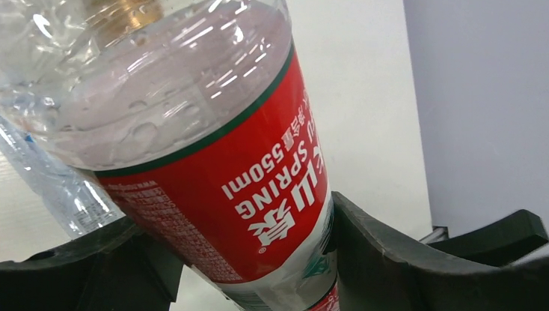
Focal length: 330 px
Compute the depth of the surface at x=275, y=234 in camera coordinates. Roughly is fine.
Approx. 9 cm
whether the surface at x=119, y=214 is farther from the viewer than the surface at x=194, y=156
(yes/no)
Yes
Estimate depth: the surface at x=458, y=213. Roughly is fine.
Approx. 76 cm
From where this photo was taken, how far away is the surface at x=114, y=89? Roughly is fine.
Approx. 6 cm
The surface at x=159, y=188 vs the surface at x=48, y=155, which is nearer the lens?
The surface at x=159, y=188
